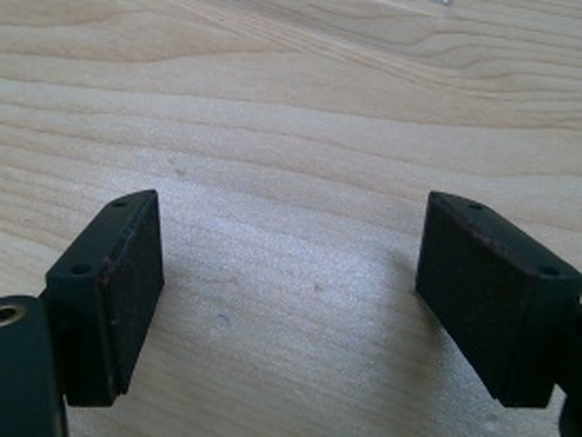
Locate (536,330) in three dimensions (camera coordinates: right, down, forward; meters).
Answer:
(0.034, 0.015, 0.067)

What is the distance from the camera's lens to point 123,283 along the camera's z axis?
6.9 cm

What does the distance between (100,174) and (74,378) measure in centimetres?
6.5

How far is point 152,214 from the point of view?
84mm

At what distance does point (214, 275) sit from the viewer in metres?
0.105

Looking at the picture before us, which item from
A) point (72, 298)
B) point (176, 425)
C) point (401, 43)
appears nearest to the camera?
point (72, 298)

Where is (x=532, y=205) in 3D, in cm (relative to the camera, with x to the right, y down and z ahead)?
(6.1, -0.3, 12.1)

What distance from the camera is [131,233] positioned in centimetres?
7.3

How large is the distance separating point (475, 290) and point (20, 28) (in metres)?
0.151

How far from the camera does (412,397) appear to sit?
0.096 metres

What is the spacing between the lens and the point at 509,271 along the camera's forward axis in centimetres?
6.8

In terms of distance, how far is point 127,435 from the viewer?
88 mm

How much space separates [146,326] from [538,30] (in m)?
0.151

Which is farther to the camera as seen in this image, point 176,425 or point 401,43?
point 401,43

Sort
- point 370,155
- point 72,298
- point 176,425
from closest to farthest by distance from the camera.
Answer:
point 72,298 → point 176,425 → point 370,155

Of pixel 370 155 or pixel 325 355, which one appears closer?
pixel 325 355

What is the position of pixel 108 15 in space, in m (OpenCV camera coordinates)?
(-0.060, -0.067, 0.144)

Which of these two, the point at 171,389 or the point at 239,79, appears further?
the point at 239,79

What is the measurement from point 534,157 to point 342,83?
0.184 ft

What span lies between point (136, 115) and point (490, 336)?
0.336ft

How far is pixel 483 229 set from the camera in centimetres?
7.6

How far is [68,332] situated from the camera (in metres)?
0.062
